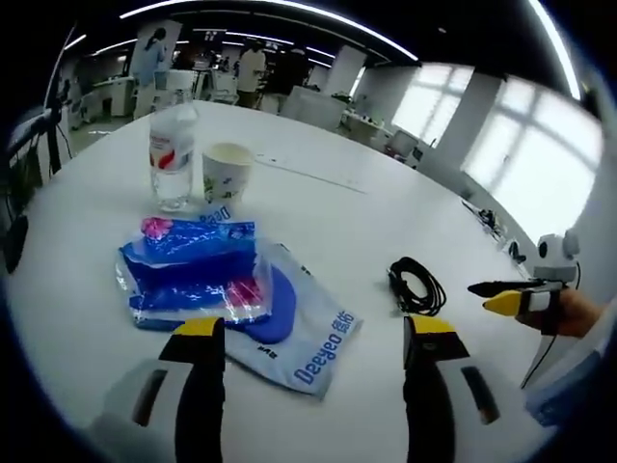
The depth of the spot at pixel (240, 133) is 0.516 metres.
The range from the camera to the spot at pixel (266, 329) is 0.158 metres.
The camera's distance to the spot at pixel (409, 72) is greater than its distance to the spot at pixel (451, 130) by 0.982 metres.
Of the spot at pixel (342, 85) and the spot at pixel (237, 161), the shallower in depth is the spot at pixel (237, 161).
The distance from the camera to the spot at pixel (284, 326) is 0.167 metres.
